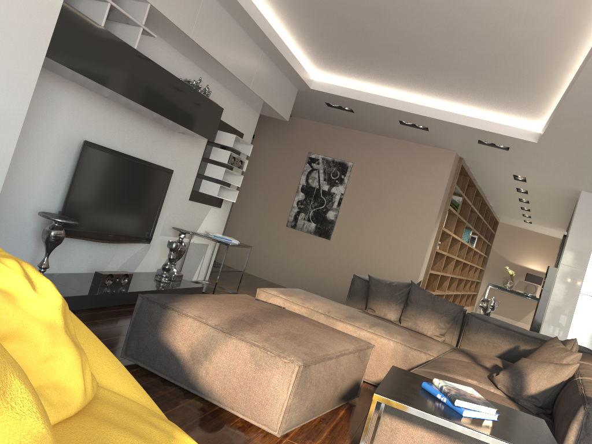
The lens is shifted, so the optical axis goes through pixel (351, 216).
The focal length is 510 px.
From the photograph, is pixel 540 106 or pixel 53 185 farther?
pixel 540 106

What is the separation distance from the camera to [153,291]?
13.7 ft

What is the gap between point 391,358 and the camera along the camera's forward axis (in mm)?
3649

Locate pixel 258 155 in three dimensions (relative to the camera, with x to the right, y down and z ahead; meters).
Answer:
(-1.47, -0.96, 7.98)

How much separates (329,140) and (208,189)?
2685 mm

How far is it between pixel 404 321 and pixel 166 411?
7.19ft

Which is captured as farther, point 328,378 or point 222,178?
point 222,178

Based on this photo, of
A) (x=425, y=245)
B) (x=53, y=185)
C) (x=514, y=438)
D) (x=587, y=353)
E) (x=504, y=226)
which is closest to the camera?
(x=514, y=438)

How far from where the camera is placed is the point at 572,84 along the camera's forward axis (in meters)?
3.72

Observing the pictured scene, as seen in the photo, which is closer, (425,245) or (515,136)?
(515,136)

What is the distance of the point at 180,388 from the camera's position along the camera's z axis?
2.63 metres

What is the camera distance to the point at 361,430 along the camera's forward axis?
2.80m

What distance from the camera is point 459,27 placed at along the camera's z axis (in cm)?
369

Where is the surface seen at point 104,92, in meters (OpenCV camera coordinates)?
(-1.69, -0.85, 3.48)

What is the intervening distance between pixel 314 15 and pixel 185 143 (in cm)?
172

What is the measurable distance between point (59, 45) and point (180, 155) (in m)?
2.07

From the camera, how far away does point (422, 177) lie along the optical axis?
6.98m

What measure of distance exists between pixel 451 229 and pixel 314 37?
4.17m

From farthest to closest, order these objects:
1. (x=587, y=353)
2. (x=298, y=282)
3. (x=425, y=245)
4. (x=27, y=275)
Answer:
(x=298, y=282) > (x=425, y=245) > (x=587, y=353) > (x=27, y=275)

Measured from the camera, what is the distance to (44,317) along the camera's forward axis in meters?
1.11

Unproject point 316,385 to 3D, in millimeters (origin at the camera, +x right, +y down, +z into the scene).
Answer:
(-176, 834, 2518)

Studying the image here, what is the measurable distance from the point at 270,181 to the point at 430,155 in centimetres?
251

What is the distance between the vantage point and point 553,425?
2597mm
